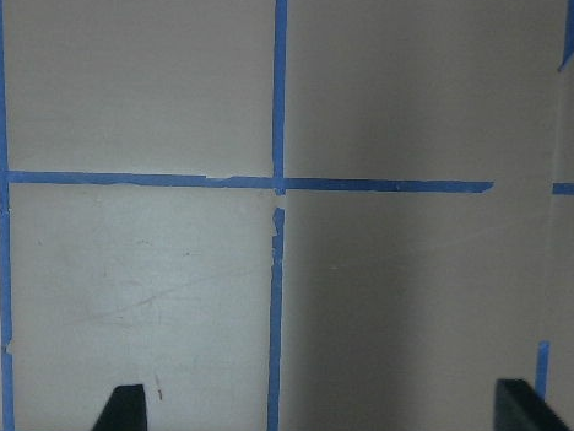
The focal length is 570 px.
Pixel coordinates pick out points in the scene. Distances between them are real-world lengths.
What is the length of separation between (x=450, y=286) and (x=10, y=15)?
441 mm

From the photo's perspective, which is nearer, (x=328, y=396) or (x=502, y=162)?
(x=502, y=162)

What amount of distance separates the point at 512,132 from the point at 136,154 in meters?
0.321

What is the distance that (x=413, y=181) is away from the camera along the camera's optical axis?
49.4cm

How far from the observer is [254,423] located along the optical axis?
531 millimetres

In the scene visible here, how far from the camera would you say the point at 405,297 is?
51.2 centimetres

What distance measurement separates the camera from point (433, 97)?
1.580 ft

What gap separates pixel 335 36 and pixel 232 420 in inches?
13.87

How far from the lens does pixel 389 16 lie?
0.469 meters

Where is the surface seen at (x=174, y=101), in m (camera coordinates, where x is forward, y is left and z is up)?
(0.480, 0.095, 0.097)

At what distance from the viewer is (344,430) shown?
533mm

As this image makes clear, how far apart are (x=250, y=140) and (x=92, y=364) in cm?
24.6

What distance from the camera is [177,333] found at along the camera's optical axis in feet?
1.691

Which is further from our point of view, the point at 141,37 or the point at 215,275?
the point at 215,275

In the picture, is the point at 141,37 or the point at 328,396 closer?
the point at 141,37

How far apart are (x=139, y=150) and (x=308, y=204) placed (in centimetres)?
15.2

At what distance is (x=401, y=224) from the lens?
501mm

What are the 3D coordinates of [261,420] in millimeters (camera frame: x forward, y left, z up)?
(530, 23, -186)

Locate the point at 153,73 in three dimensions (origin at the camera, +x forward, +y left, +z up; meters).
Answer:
(0.476, 0.112, 0.120)

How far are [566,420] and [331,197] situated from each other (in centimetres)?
29.9

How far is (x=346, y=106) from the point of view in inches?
18.99
